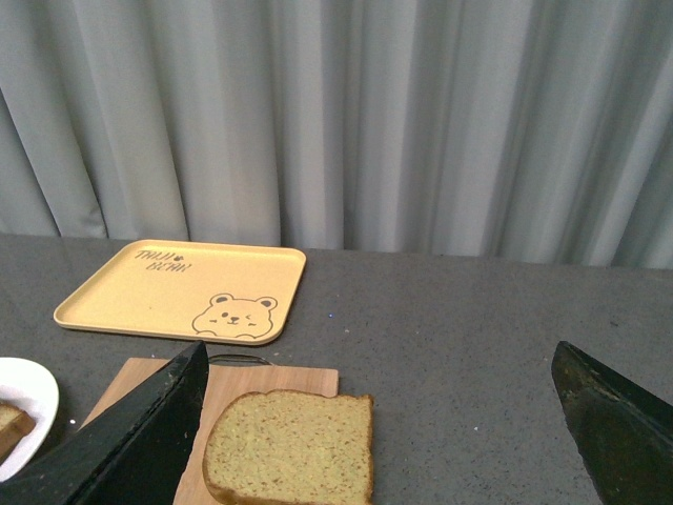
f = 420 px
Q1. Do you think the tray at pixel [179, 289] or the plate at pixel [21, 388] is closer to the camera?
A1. The plate, it seems.

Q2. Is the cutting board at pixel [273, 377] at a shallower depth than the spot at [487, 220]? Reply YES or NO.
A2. YES

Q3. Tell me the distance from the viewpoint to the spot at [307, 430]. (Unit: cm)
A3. Around 37.8 centimetres.

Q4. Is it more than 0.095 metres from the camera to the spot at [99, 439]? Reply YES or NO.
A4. NO

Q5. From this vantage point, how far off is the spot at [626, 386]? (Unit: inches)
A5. The camera is 3.2 inches from the spot at [626, 386].

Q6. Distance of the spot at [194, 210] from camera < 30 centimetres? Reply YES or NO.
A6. NO

